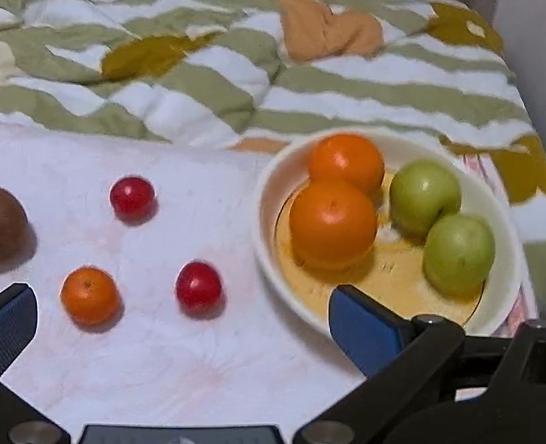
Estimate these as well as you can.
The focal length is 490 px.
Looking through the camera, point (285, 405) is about 280 millimeters away.
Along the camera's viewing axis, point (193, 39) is 853 millimeters out.
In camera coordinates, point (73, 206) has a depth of 352 millimeters.
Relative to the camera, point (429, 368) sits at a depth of 81 millimeters.
